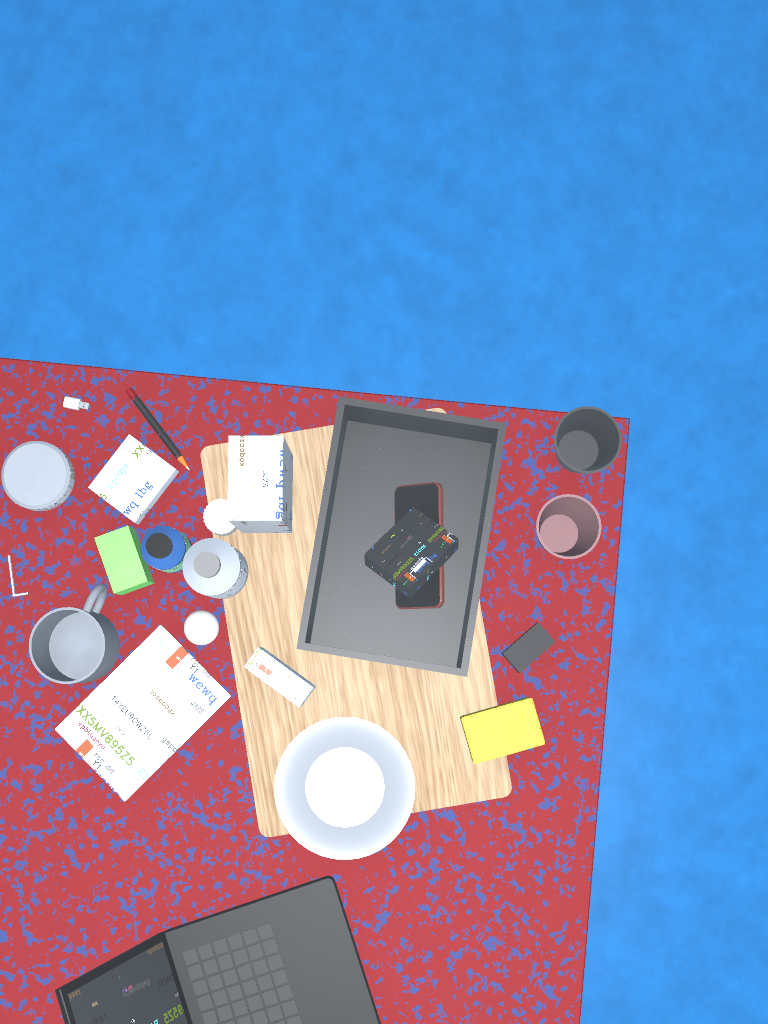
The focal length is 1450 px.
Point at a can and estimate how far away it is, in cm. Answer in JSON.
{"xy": [37, 476], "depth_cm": 178.8}
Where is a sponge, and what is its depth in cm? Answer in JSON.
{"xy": [502, 730], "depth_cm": 175.2}
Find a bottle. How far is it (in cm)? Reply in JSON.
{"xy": [165, 548], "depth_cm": 170.5}
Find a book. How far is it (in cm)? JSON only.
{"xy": [142, 712], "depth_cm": 178.4}
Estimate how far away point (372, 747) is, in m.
1.780
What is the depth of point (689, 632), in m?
2.722
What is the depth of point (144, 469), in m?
1.795
